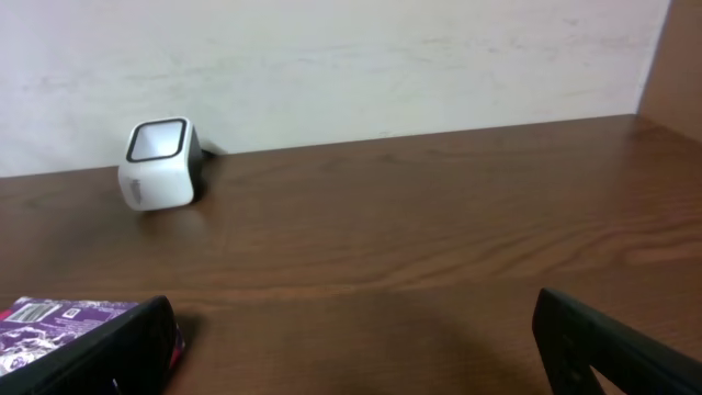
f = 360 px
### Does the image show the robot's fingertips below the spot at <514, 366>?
No.

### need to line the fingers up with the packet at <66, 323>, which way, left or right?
Left.

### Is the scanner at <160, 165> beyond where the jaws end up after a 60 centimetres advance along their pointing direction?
No.

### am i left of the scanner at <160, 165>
No.

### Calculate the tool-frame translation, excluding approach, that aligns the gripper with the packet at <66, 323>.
Left: 0.192 metres / down: 0.107 metres.

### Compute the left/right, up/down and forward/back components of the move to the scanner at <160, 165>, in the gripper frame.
Left: 0.236 metres / down: 0.077 metres / forward: 0.344 metres.

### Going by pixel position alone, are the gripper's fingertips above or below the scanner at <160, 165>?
Below.

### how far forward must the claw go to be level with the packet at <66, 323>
0.109 metres.

